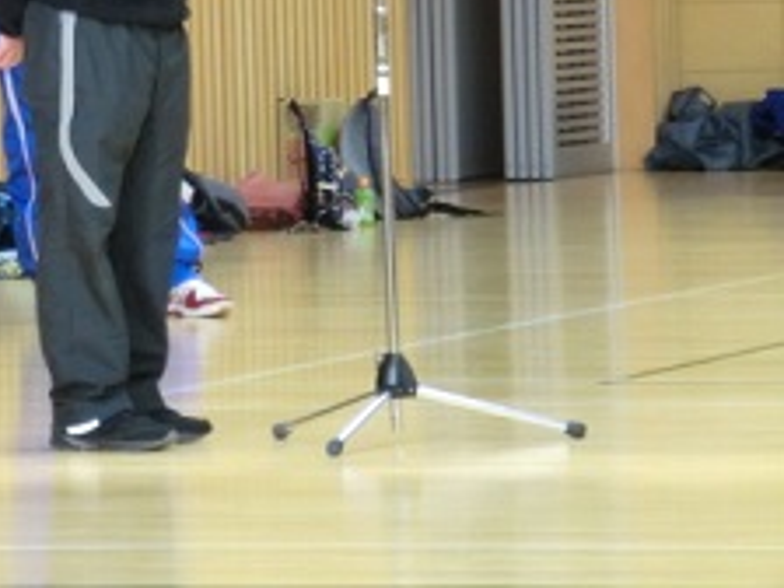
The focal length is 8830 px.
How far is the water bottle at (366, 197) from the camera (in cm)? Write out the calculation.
Opposite edges: (364, 175), (367, 224)
True size ≈ 16.9 cm
Apparent size = √((367 - 364)² + (224 - 175)²) = 49 px
Distance from the camera = focal length · true size / apparent size = 8830 · 16.9 / 49 = 3045.4 cm
